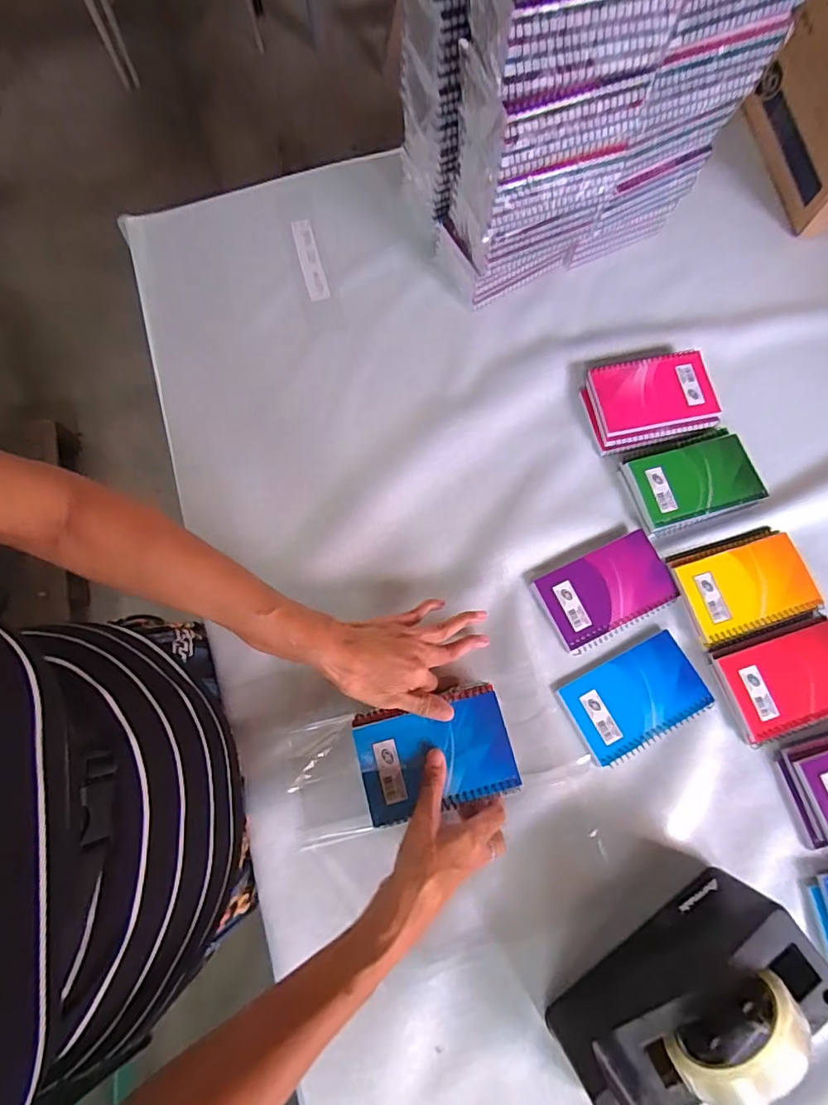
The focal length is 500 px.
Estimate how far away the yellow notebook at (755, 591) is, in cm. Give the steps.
Edge pixels: (686, 606), (805, 564)
Physical size ~ 13.0 cm
Size in the image = sqrt((805 - 686)**2 + (606 - 564)**2) = 126 px
Distance from the camera = focal length * physical size / size in the image = 500 * 13.0 / 126 = 51.6 cm
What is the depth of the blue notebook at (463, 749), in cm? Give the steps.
Edge pixels: (360, 774), (508, 738)
Physical size ~ 13.2 cm
Size in the image = sqrt((508 - 360)**2 + (774 - 738)**2) = 152 px
Distance from the camera = focal length * physical size / size in the image = 500 * 13.2 / 152 = 43.4 cm
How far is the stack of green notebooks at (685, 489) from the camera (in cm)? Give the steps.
Edge pixels: (633, 501), (751, 460)
Physical size ~ 13.6 cm
Size in the image = sqrt((751 - 633)**2 + (501 - 460)**2) = 125 px
Distance from the camera = focal length * physical size / size in the image = 500 * 13.6 / 125 = 54.4 cm
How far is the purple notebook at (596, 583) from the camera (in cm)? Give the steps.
Edge pixels: (549, 619), (664, 562)
Physical size ~ 13.2 cm
Size in the image = sqrt((664 - 549)**2 + (619 - 562)**2) = 128 px
Distance from the camera = focal length * physical size / size in the image = 500 * 13.2 / 128 = 51.6 cm
